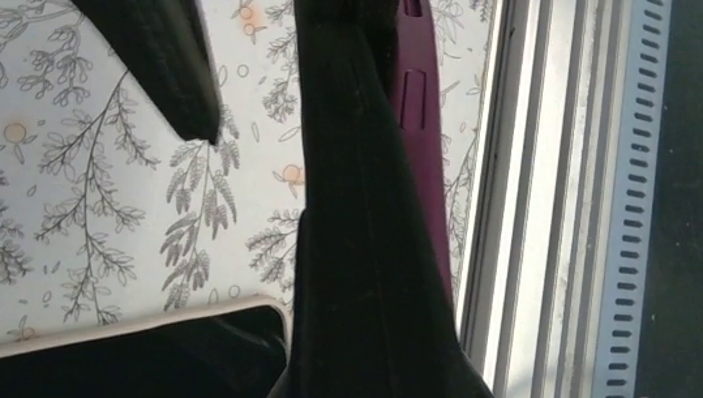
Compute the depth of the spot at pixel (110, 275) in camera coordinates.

approx. 28.1 centimetres

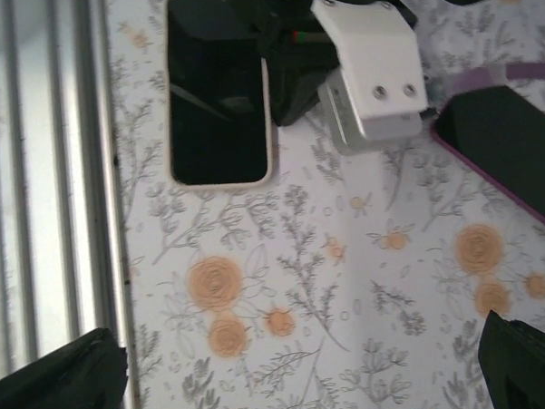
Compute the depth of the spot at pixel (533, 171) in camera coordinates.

approx. 28.5 centimetres

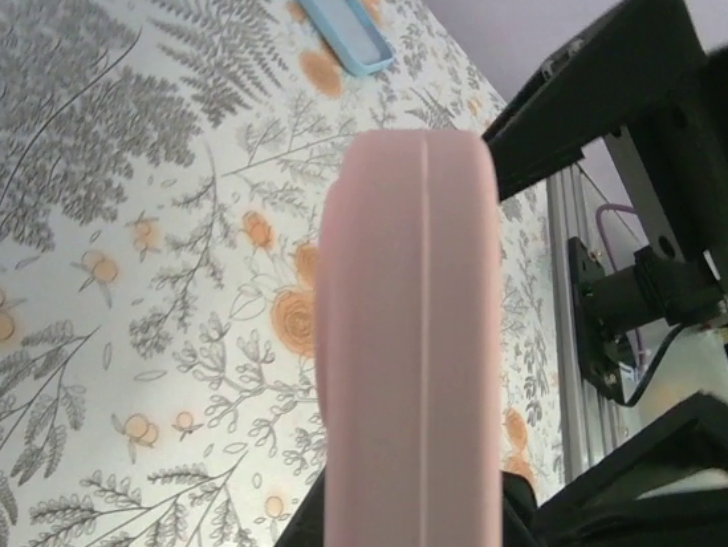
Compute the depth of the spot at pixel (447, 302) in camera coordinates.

approx. 5.9 centimetres

